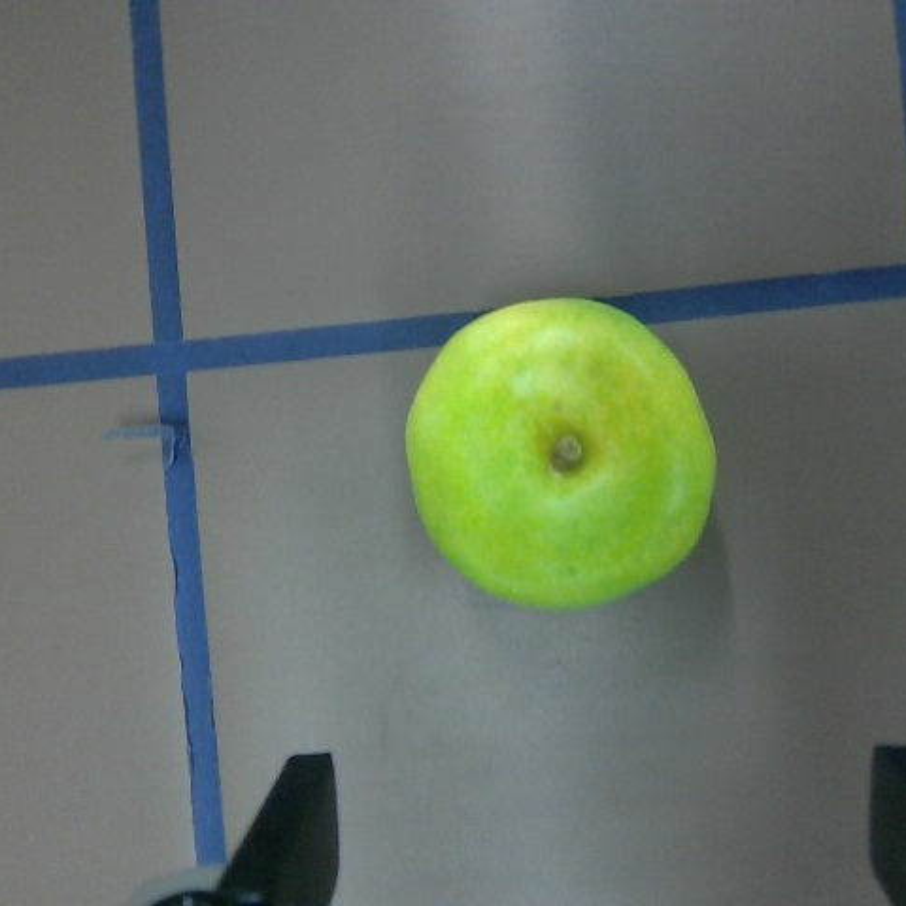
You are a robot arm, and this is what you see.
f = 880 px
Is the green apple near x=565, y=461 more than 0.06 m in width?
Yes
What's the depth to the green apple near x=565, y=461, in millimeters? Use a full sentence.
The distance between the lens and the green apple near x=565, y=461 is 211 mm.
